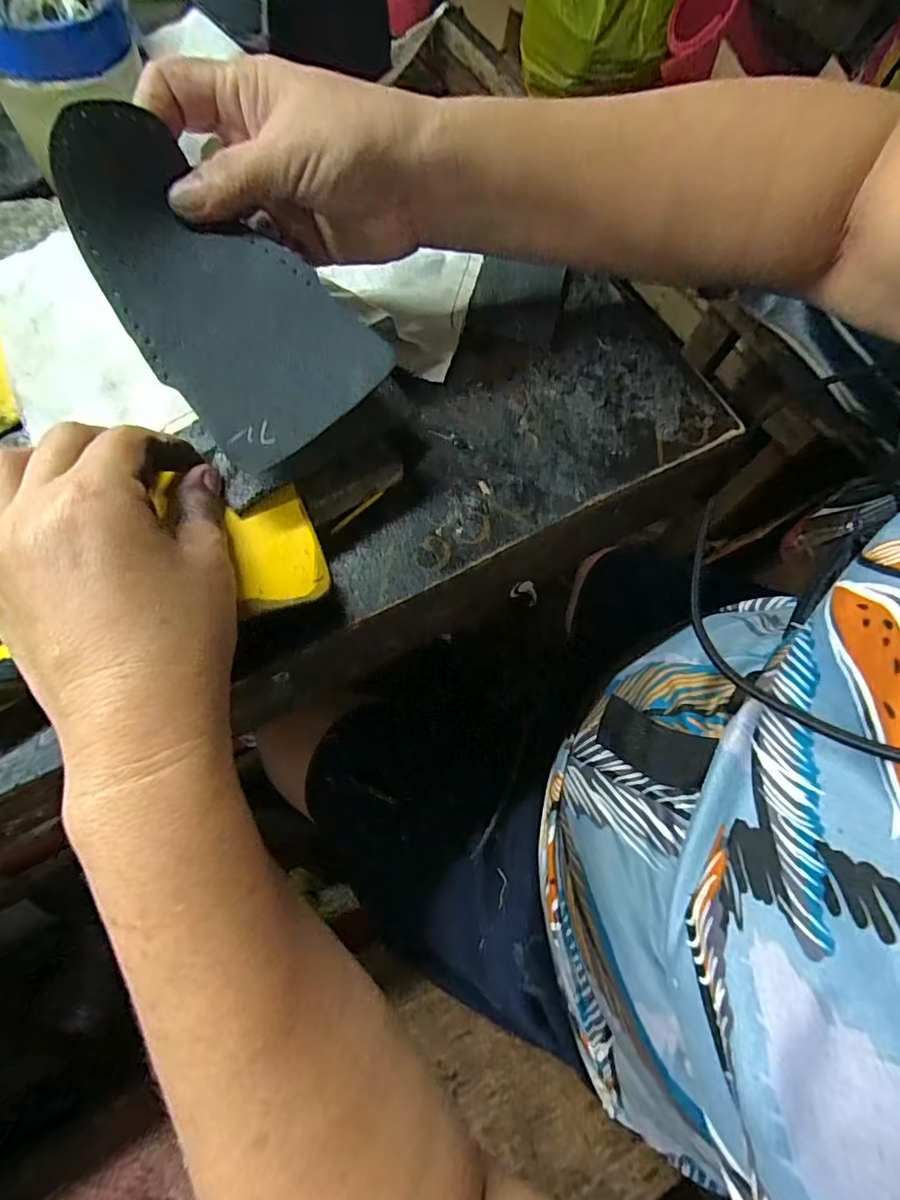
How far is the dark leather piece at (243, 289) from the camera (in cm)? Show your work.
Edges: (57, 117), (352, 412)
Physical span ≈ 17.2 cm
Apparent span = √((352 - 57)² + (412 - 117)²) = 417 px
Focal length ≈ 530 px
Depth = focal length × physical span / apparent span = 530 × 17.2 / 417 = 21.9 cm
